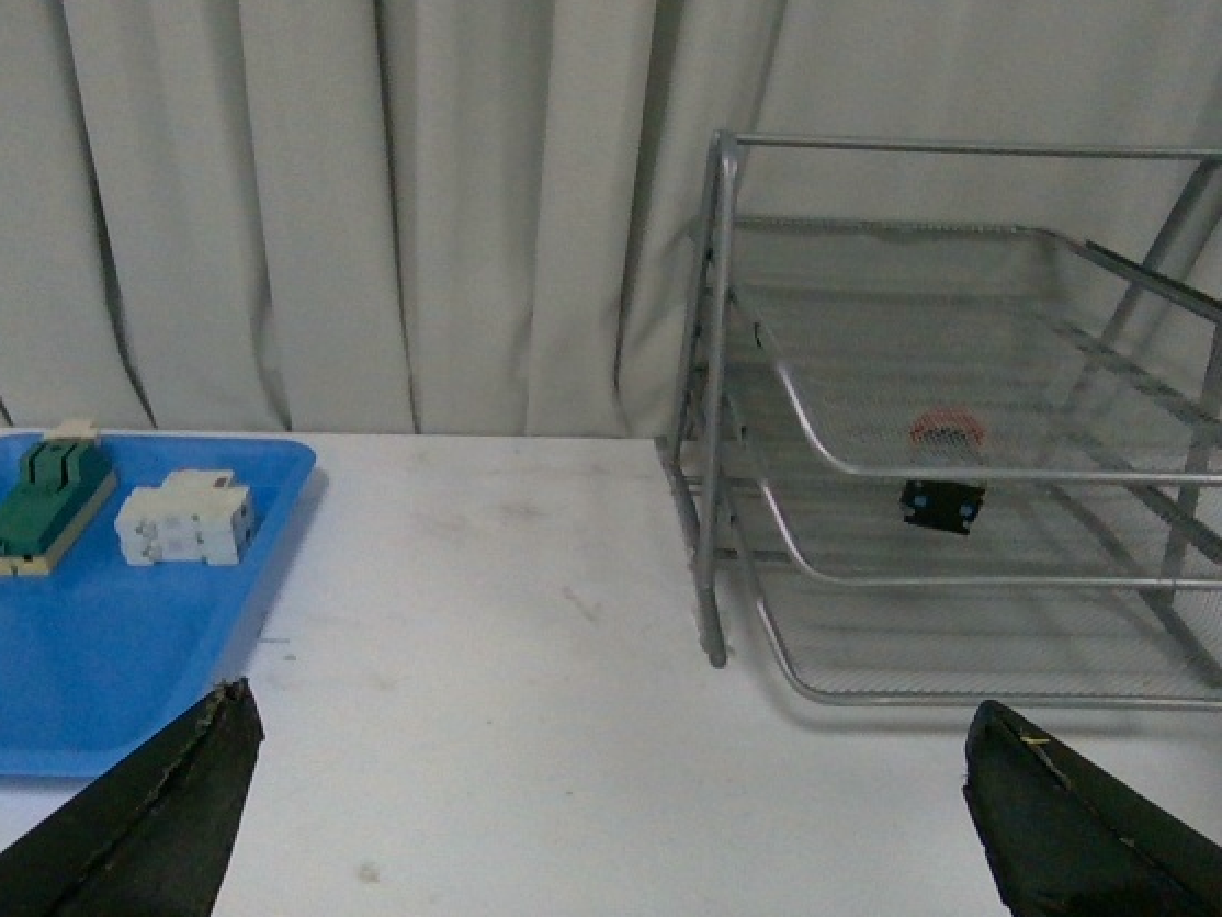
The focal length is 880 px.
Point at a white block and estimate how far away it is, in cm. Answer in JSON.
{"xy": [183, 518], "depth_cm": 55.6}
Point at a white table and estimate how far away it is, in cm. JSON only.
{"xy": [479, 694], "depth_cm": 47.5}
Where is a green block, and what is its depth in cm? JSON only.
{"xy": [44, 505], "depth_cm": 57.6}
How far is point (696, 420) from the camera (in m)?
0.686
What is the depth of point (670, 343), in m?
0.691
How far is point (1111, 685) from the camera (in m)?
0.489
